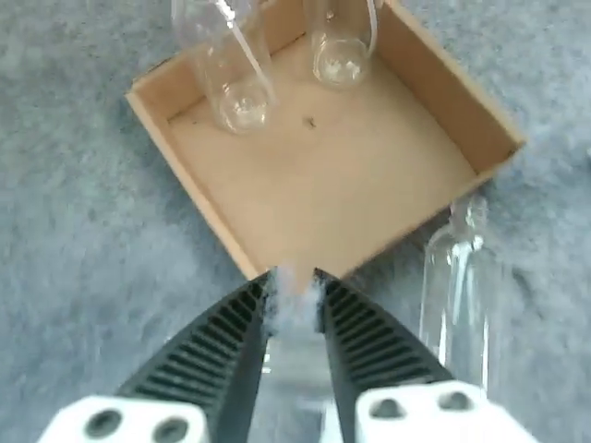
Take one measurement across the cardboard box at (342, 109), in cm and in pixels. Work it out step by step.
Physical size: about 15.3 cm
Edge pixels: (197, 206), (438, 46)
Size in the image = sqrt((438 - 197)^2 + (206 - 46)^2) = 289 px
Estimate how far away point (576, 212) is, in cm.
23.6
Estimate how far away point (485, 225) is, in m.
0.238
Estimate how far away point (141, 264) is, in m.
0.247
